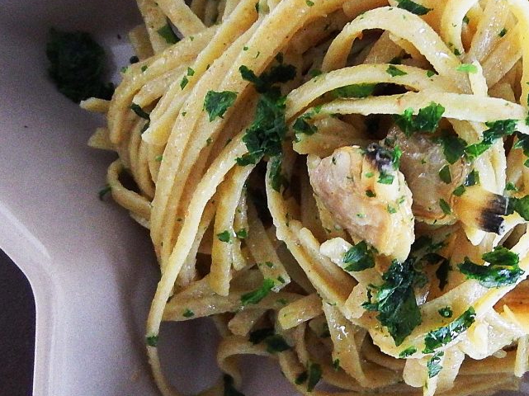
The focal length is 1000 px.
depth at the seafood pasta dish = 0.211 metres
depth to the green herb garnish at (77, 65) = 0.253 metres
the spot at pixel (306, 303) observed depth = 0.234 metres
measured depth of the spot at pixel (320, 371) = 0.248 metres
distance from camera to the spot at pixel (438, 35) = 0.211 metres
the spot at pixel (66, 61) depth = 0.251 metres
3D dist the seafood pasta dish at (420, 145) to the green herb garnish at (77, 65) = 0.097 metres
